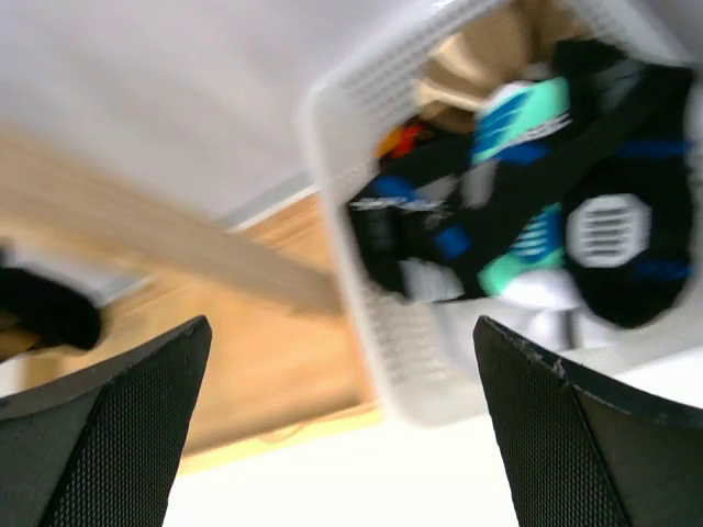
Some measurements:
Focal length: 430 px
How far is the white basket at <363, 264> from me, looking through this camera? 357 mm
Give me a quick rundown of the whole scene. Two dark, ridged gripper fingers come in from the bottom corners. At the upper right is a white perforated basket holding black, teal, blue and white items that look like fabric, plus something brown. To the left are a pale wooden beam, a wood-coloured surface and a dark blurry object at the edge.
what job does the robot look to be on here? Probably picking or placing items at a basket
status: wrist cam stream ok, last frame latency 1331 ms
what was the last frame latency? The last frame latency was 1331 ms.
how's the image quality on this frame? Blurry, with an overexposed area at the bottom
